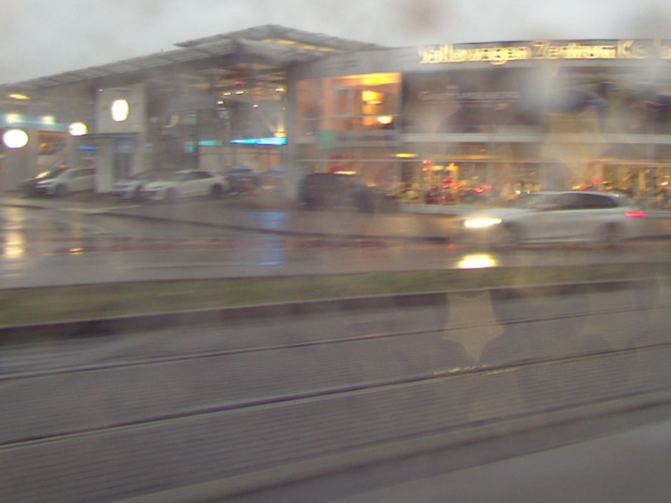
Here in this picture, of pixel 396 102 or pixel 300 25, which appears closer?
pixel 396 102

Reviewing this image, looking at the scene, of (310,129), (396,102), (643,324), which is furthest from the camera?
(310,129)

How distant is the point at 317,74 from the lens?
39.0 m

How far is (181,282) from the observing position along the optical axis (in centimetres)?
873

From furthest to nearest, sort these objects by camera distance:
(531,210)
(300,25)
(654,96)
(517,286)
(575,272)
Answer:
1. (300,25)
2. (654,96)
3. (531,210)
4. (575,272)
5. (517,286)

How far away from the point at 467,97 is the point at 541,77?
3228mm

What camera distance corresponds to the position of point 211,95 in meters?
38.1

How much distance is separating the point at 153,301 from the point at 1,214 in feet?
172

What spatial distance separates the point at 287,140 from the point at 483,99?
439 inches

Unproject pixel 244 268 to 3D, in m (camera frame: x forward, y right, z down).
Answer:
(9.93, -1.17, 0.20)

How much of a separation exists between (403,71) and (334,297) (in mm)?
27142

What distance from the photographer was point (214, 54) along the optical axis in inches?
1465

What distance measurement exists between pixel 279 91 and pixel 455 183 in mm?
10301

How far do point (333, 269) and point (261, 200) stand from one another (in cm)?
2563

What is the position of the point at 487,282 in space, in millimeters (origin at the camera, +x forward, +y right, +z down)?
(9403, 1883, 360)

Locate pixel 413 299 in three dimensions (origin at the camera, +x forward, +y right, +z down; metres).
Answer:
(8.94, 0.91, 0.53)

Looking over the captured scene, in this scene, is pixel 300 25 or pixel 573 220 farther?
pixel 300 25

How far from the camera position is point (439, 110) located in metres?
33.3

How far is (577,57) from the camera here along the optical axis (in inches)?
1225

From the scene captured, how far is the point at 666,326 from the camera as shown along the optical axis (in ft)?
24.6

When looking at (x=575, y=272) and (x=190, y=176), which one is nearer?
(x=575, y=272)

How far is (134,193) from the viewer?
32.7 metres

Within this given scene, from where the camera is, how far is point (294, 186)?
128ft
